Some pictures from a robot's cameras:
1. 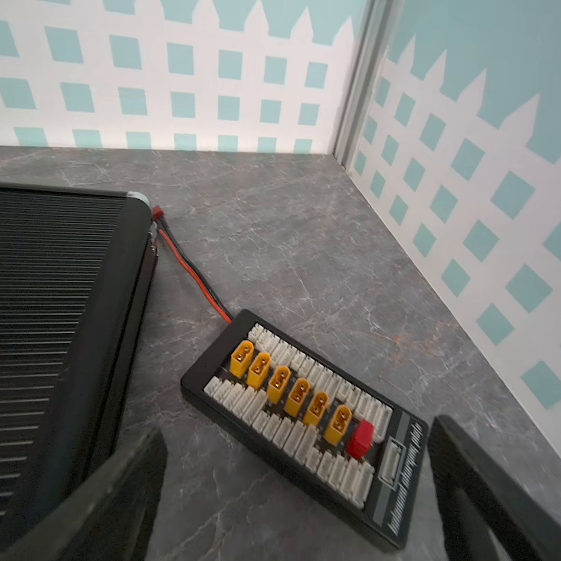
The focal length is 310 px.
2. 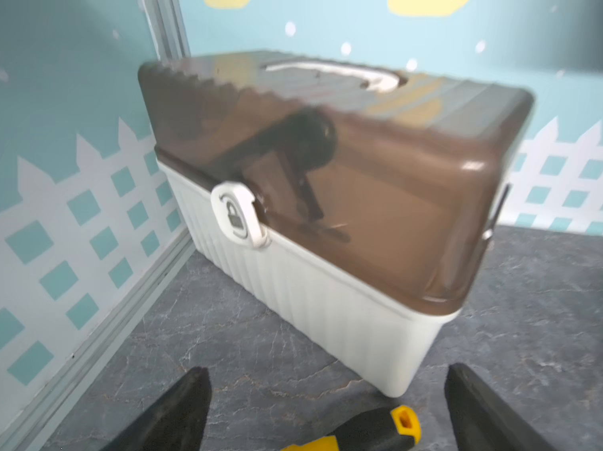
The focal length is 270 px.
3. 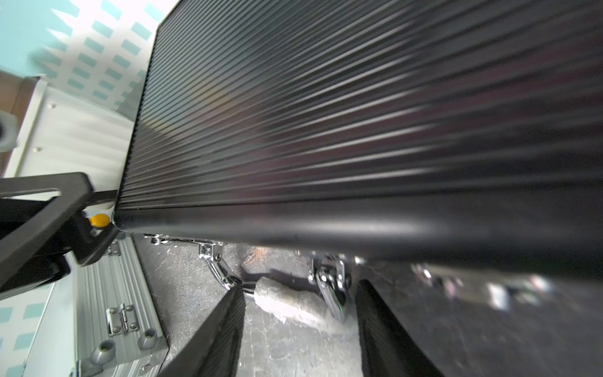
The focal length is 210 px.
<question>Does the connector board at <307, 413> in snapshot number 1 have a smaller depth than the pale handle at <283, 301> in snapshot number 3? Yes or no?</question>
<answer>No.</answer>
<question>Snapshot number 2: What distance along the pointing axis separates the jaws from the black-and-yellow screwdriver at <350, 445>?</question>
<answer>4.3 cm.</answer>
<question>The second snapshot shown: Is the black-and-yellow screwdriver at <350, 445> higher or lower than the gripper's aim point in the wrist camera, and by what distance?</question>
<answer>Down 12.7 cm.</answer>
